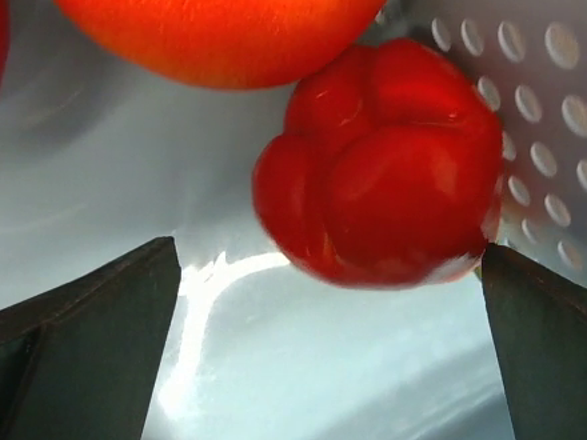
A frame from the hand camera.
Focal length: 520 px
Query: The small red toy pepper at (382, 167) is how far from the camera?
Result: About 111 millimetres.
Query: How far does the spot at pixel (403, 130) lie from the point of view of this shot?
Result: About 112 millimetres.
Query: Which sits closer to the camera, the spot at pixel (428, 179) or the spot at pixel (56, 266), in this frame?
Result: The spot at pixel (428, 179).
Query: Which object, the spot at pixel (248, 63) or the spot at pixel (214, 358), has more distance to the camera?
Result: The spot at pixel (214, 358).
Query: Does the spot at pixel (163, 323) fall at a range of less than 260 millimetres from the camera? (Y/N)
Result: Y.
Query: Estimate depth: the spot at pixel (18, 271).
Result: About 162 millimetres.
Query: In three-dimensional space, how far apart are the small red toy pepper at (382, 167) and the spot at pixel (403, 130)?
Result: About 10 millimetres.
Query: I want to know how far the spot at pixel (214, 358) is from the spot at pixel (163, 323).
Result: About 49 millimetres.
